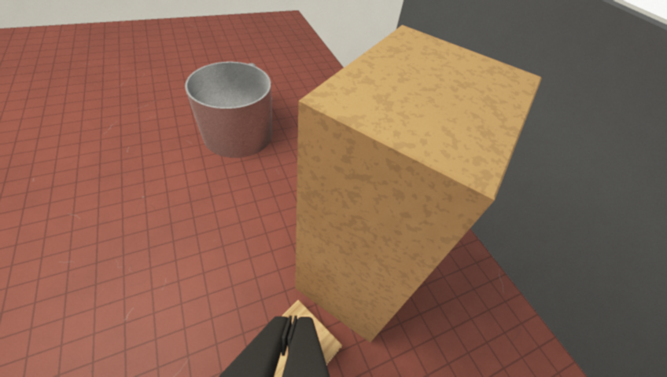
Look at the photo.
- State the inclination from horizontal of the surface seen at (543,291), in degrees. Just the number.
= 90
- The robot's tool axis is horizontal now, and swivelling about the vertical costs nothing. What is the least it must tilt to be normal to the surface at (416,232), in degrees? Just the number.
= 0
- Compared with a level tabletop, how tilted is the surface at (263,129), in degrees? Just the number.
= 88
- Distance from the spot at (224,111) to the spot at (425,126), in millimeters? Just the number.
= 249
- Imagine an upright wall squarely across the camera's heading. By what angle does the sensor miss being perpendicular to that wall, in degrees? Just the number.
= 39
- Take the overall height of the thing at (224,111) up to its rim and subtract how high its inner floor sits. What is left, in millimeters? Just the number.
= 70
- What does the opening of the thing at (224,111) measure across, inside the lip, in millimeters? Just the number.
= 86
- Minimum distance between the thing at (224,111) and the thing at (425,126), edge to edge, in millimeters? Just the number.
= 140
